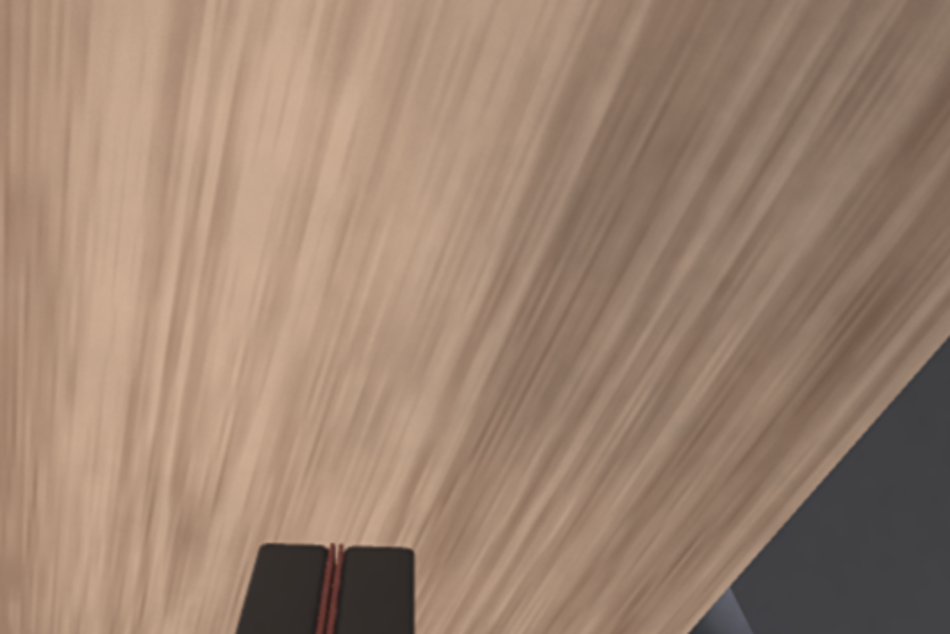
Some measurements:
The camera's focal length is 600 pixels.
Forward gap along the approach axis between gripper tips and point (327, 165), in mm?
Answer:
123
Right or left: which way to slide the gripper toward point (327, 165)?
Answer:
left
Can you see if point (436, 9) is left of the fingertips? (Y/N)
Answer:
N
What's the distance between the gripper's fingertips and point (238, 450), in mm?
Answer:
156
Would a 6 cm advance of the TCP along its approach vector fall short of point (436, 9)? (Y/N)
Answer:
Y
